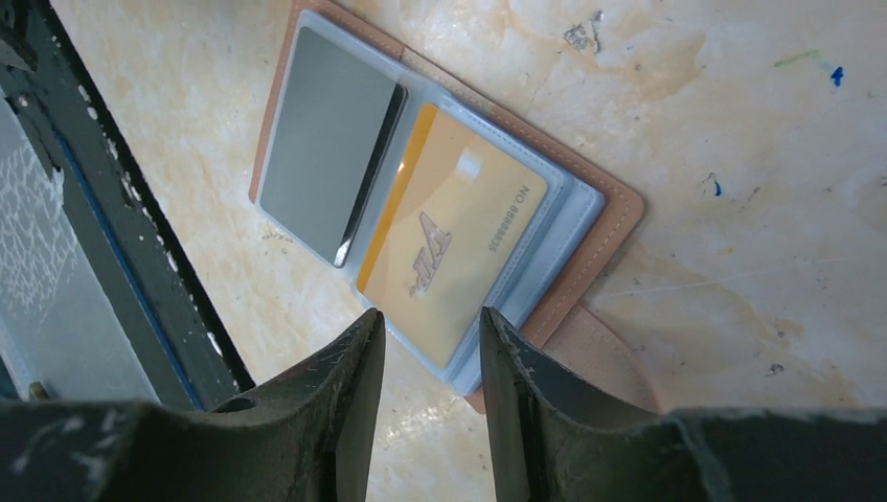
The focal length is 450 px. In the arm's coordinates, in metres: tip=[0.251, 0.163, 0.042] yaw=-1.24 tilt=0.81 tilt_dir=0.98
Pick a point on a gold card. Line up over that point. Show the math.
Gold card: pixel (467, 194)
Going straight down, the gripper lands at: (458, 300)
Gap right in the picture ~ 0.004 m
Gap up in the picture ~ 0.038 m
Picture right, in the arm's axes = (cos(yaw), sin(yaw)) = (cos(-1.24), sin(-1.24)) = (0.325, -0.946)
Picture up, in the arm's axes = (-sin(yaw), cos(yaw)) = (0.946, 0.325)
Move = gap right * picture right + gap up * picture up = 0.004 * (0.325, -0.946) + 0.038 * (0.946, 0.325) = (0.037, 0.009) m
New position = tip + move = (0.251, 0.163) + (0.037, 0.009) = (0.288, 0.172) m
Distance to move = sqrt(0.037**2 + 0.009**2) = 0.038 m
Lined up before the move (within 0.02 m)? 0.038 >= 0.02, so no
